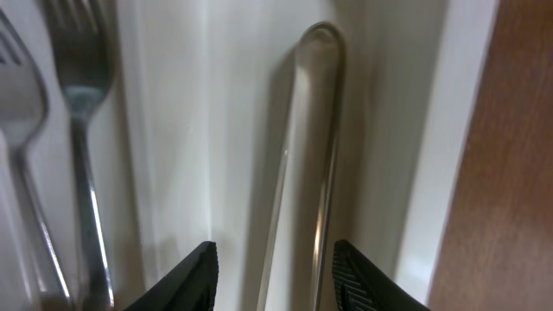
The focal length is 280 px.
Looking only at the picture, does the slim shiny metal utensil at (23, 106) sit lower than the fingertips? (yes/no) No.
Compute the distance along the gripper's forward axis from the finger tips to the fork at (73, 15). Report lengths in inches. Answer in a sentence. Projected onto the approach axis, the distance from the fingertips to the fork at (73, 15) comes to 2.6 in.
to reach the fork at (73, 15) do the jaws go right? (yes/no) no
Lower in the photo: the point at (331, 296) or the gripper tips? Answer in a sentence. In the photo, the point at (331, 296) appears lower than the gripper tips.
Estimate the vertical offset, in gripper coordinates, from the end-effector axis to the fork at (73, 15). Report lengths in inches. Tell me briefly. Move the gripper 2.9 in up.
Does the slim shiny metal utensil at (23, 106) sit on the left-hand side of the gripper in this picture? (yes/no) yes
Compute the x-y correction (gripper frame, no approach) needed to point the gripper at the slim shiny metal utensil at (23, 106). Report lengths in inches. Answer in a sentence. The gripper should go 4.7 in to the left and 1.4 in up.
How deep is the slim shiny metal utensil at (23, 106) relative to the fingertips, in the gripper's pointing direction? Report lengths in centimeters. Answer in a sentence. Measured along the approach axis, the fingertips are short of the slim shiny metal utensil at (23, 106) by 5.7 cm.
